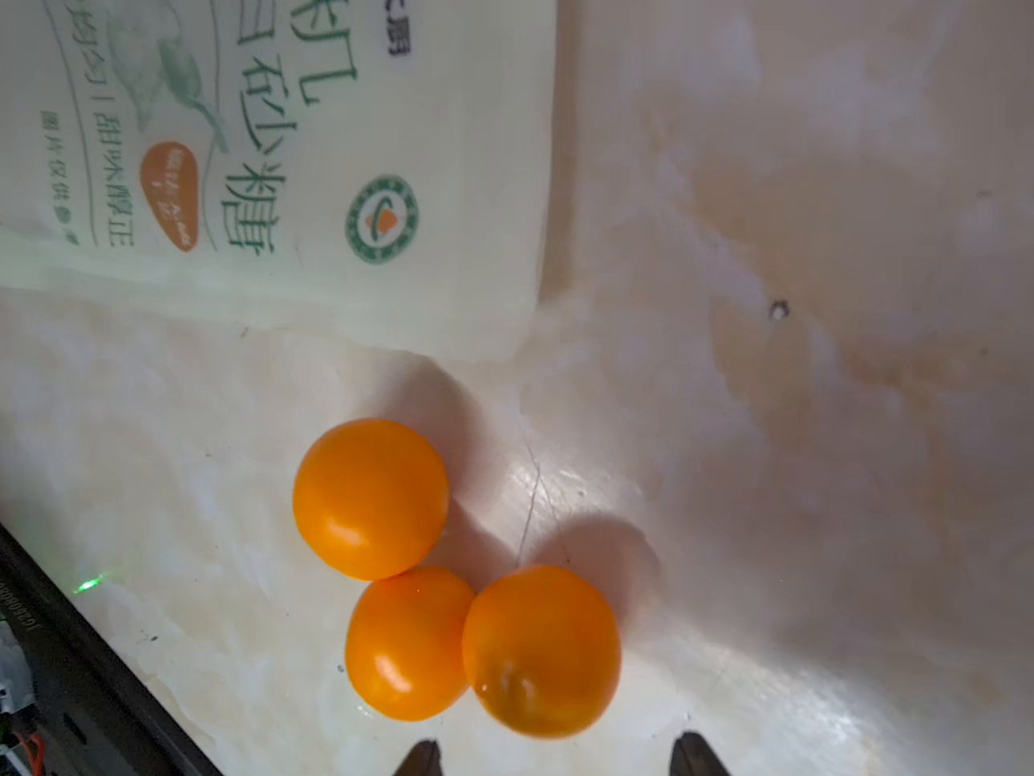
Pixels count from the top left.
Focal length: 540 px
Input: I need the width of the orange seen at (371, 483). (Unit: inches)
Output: 1.3in.
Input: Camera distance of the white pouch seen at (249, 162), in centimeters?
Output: 12.7cm.
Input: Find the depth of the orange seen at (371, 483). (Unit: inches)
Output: 4.3in.
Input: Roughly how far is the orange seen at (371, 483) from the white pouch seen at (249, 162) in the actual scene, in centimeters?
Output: 8.0cm.
